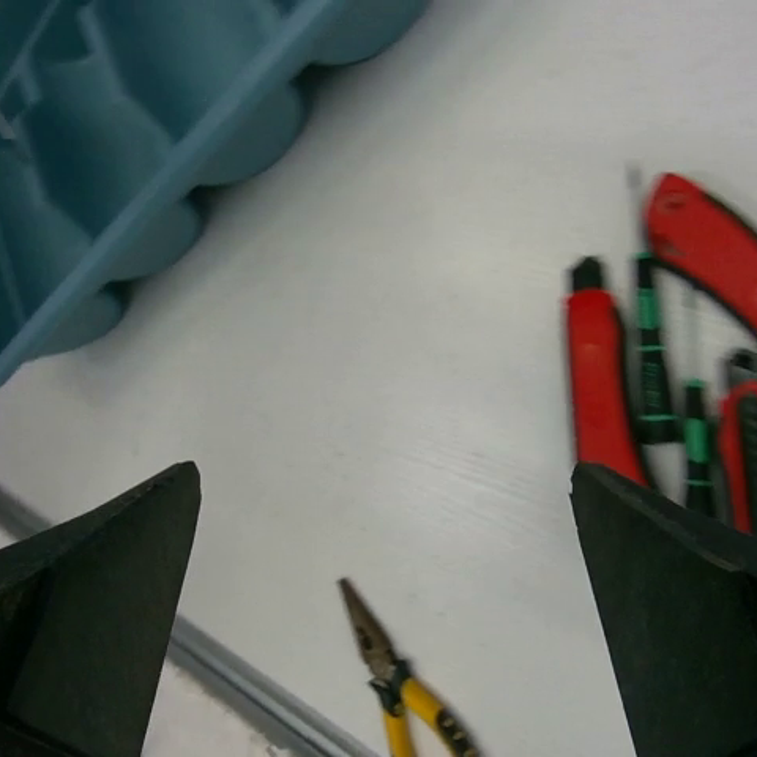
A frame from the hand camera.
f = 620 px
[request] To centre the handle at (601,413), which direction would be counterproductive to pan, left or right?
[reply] left
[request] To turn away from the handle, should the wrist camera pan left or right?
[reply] left
